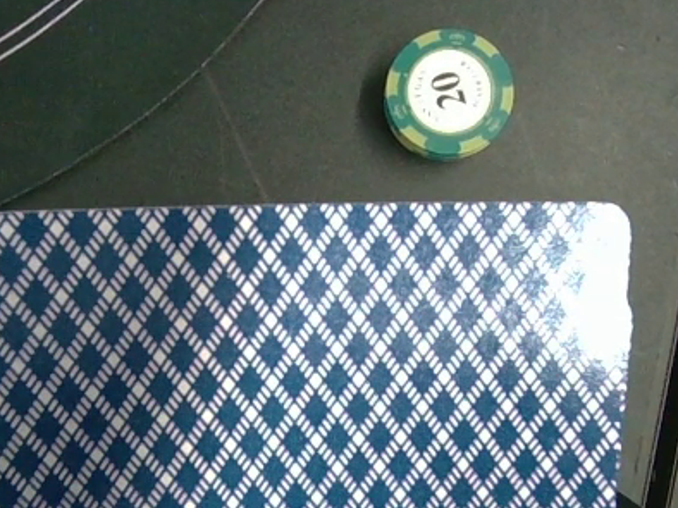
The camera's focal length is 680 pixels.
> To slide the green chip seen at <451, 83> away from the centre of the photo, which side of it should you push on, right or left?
Left
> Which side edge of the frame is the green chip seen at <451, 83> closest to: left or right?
Right
